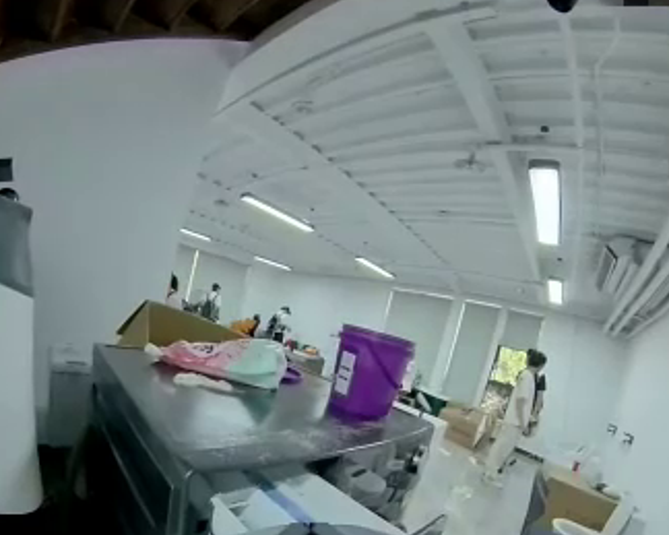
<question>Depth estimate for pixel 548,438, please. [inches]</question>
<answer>146.8</answer>
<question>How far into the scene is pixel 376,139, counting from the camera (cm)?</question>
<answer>258.4</answer>
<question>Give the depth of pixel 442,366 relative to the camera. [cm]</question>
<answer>414.3</answer>
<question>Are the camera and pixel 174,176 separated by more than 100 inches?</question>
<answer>no</answer>
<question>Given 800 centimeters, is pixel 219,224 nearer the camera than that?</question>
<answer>yes</answer>
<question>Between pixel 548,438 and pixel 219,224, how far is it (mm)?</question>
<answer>5655</answer>
